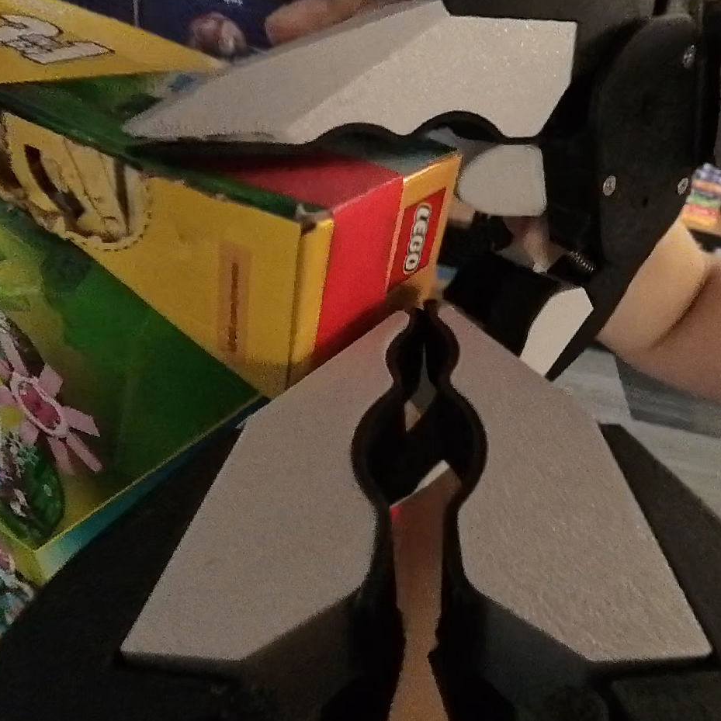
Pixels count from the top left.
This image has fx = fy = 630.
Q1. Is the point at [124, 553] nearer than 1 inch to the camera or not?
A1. no

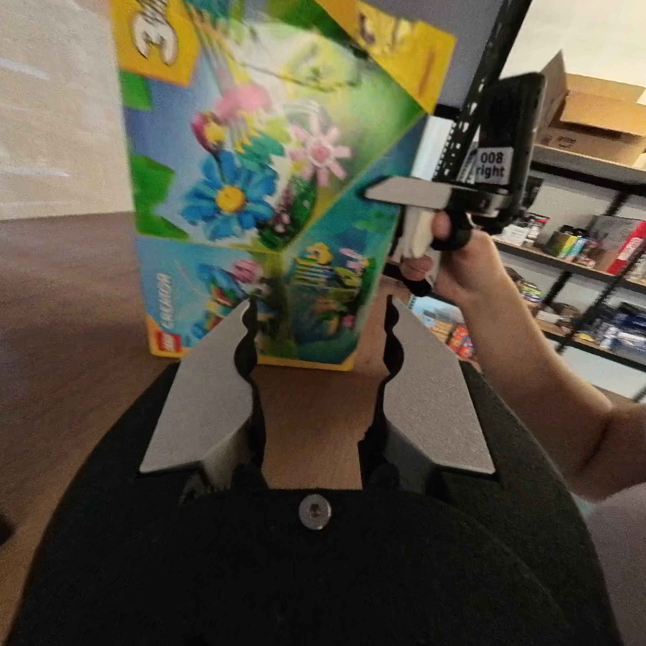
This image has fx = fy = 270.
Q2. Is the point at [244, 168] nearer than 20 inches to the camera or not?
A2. yes

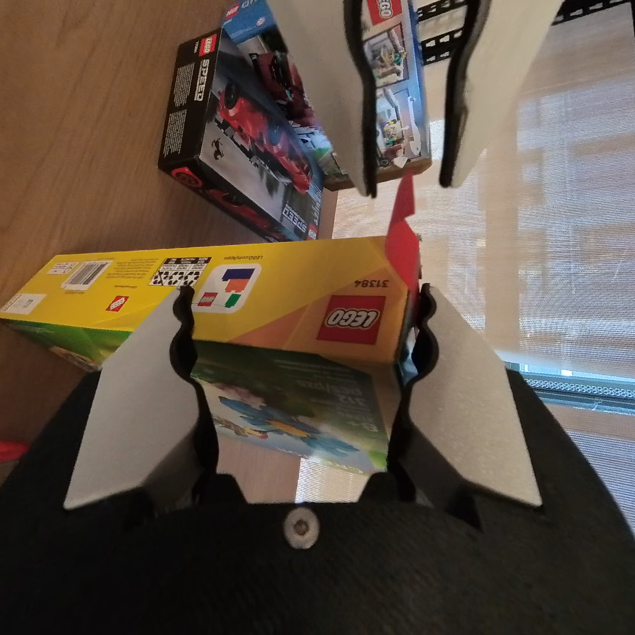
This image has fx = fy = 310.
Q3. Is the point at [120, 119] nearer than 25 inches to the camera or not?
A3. yes

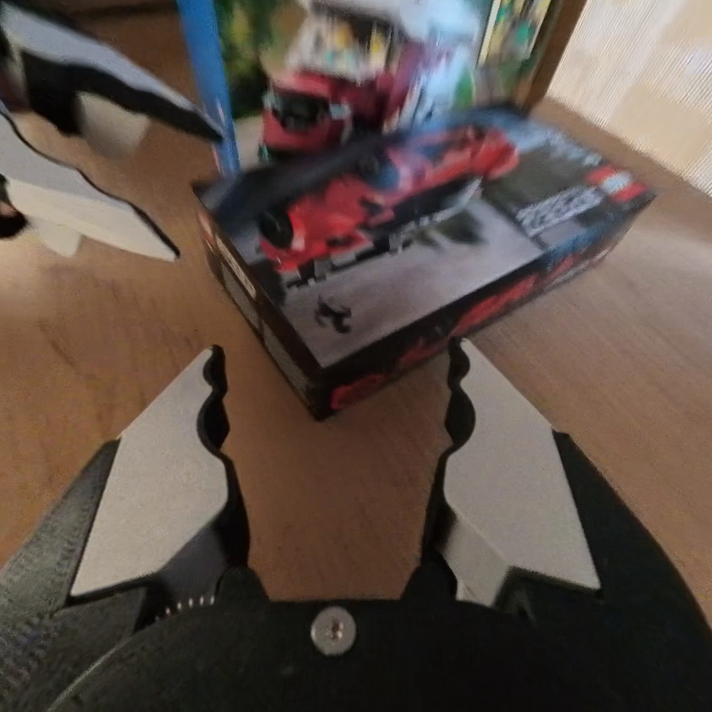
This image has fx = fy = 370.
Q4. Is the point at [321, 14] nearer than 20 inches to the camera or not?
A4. yes

